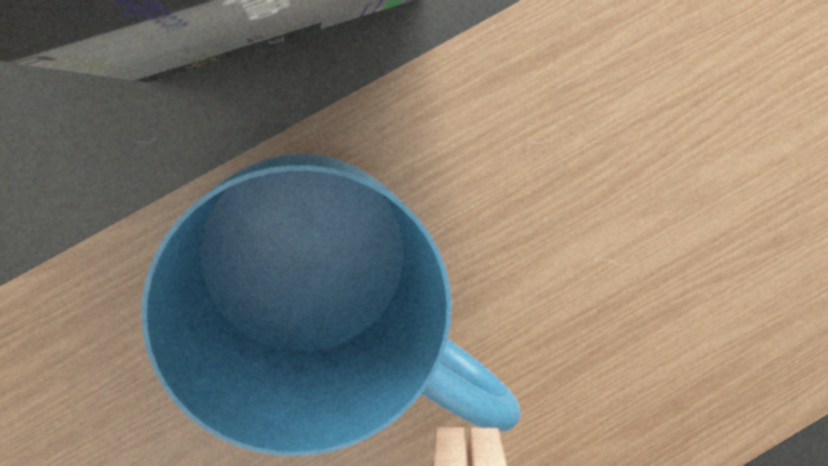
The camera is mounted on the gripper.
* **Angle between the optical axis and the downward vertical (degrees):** 15
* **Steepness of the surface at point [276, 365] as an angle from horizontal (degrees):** 87
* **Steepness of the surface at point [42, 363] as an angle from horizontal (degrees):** 0
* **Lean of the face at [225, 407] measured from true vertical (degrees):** 0
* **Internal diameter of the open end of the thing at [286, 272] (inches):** 2.8
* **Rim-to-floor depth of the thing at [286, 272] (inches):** 2.4
